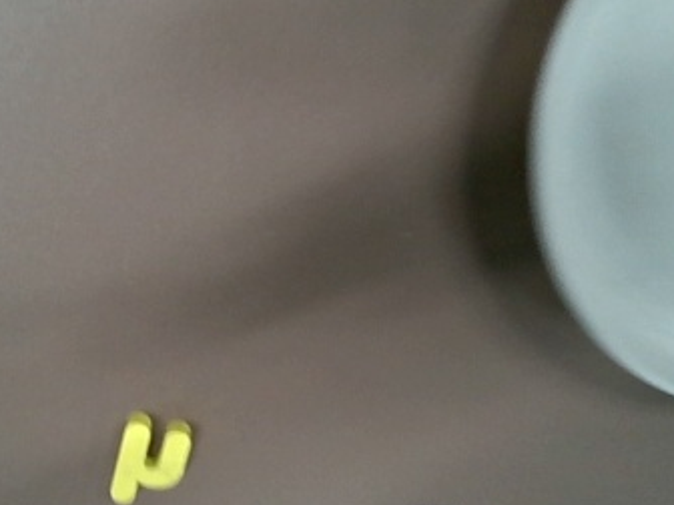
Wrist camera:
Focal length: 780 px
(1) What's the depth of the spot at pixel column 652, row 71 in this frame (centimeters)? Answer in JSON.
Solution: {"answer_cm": 25.4}
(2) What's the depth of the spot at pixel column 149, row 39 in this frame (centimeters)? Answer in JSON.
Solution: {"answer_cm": 23.0}
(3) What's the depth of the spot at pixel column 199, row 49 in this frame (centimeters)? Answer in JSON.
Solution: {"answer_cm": 23.3}
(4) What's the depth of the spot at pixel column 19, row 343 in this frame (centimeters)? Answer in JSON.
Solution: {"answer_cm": 25.5}
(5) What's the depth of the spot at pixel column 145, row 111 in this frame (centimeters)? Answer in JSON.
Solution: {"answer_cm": 23.7}
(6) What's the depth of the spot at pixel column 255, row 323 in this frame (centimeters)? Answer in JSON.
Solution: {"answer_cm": 26.6}
